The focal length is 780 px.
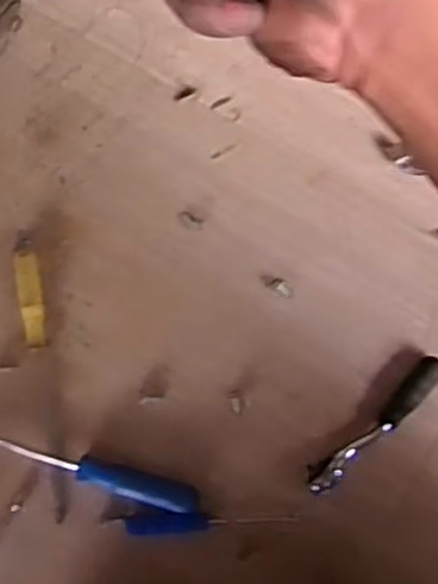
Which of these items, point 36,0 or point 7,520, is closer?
point 7,520

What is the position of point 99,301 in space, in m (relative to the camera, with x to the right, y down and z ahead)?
(-0.104, 0.008, 0.670)

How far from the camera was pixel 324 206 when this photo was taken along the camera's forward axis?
2.299ft

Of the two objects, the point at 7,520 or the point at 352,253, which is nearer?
the point at 7,520

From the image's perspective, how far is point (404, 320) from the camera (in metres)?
0.686

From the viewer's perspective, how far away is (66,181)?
2.272 ft

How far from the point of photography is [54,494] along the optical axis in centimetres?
63.0

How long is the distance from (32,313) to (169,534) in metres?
0.210

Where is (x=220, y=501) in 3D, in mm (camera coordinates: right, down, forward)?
(0, 166, 638)

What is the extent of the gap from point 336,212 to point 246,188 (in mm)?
82

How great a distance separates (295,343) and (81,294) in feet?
0.618

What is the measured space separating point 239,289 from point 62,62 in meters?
0.271

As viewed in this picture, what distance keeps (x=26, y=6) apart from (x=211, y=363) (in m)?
0.376

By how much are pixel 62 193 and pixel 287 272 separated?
0.697 feet

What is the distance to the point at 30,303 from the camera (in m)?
0.647

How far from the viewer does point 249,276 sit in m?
0.677

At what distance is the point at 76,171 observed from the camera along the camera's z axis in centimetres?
69.5

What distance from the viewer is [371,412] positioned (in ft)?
2.177

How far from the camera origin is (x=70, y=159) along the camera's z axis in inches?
27.46

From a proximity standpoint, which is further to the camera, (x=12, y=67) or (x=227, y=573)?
(x=12, y=67)

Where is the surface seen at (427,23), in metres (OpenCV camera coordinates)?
(0.055, -0.071, 0.206)
